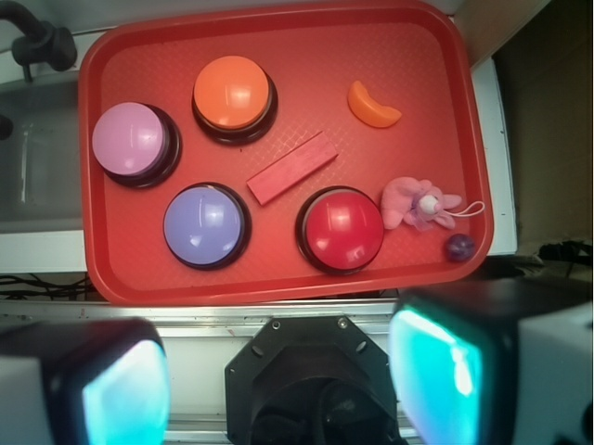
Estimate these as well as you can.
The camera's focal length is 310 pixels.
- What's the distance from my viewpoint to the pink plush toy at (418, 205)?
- That's 0.291 metres.
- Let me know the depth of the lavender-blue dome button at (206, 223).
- Looks like 0.270 metres.
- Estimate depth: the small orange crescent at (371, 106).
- Roughly 0.306 metres.
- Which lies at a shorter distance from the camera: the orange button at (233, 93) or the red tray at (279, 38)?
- The orange button, it seems.
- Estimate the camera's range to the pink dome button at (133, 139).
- It's roughly 0.276 metres from the lens.
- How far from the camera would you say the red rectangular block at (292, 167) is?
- That's 0.296 metres.
